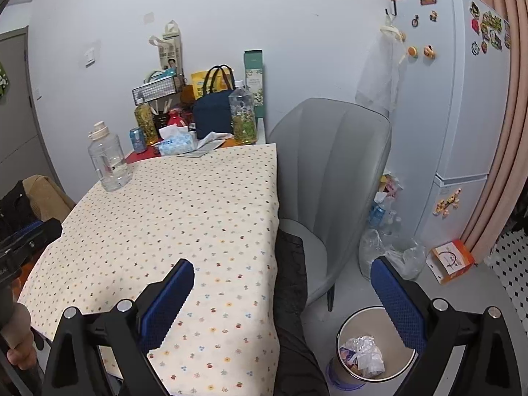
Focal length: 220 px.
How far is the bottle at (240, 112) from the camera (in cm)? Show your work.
Physical size ≈ 8.1 cm
Edges: (231, 113), (254, 111)
Apparent size = √((254 - 231)² + (113 - 111)²) = 23 px
Distance from the camera = focal length × physical size / apparent size = 220 × 8.1 / 23 = 77.5 cm
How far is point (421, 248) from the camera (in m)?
0.861
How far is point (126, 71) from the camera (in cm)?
90.9
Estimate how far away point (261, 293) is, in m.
0.318
